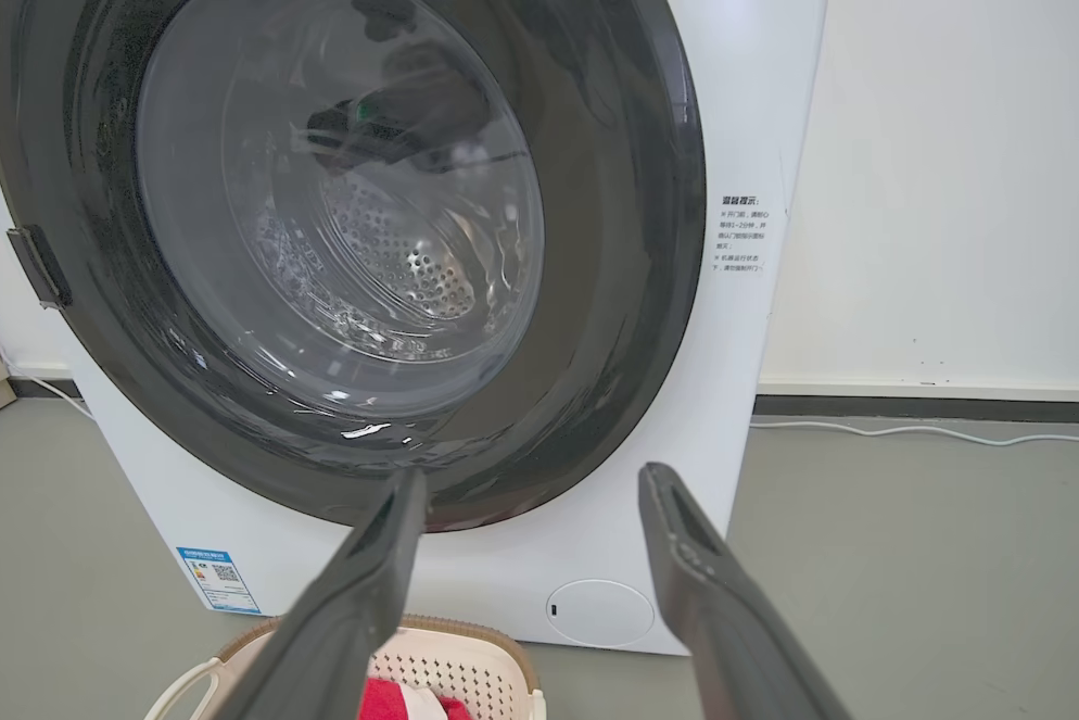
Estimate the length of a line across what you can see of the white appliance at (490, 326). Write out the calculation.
Physical size ≈ 52.7 cm
Endpoints: (68, 326), (765, 326)
Size in pixels = 765 − 68 = 697 px
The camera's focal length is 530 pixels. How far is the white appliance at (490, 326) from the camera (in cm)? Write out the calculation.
Depth = focal length × physical size ÷ size in pixels = 530 × 52.7 ÷ 697 = 40.1 cm
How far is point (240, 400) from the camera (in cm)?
43.7
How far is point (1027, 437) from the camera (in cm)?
81.3
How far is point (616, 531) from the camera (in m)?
0.467
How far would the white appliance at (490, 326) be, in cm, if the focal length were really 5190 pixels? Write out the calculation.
Depth = focal length × physical size ÷ size in pixels = 5190 × 52.7 ÷ 697 = 392.4 cm
